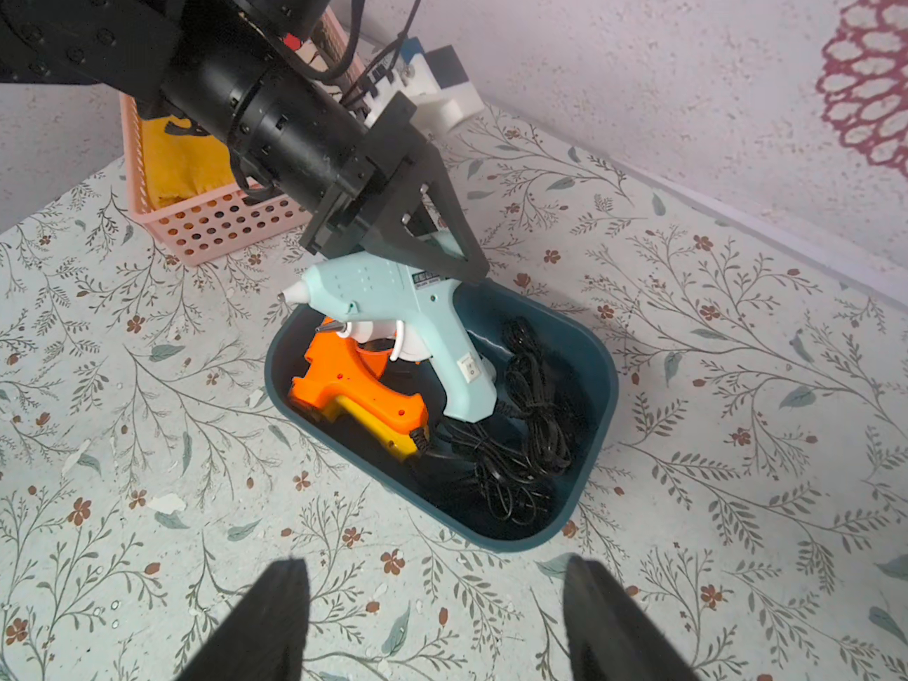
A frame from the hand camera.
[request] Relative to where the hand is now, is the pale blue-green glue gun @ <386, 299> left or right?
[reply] left
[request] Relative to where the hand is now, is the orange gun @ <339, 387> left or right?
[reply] left
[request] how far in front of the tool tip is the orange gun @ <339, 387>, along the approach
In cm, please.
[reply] roughly 23.8 cm
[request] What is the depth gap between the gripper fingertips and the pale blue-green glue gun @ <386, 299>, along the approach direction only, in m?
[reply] roughly 0.180 m
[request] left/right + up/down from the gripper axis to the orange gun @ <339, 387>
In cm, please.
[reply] 7.5 cm left; 11.5 cm down
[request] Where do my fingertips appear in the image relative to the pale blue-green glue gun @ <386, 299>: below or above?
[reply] below
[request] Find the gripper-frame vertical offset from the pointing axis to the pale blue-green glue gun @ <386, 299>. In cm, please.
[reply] 2.0 cm down
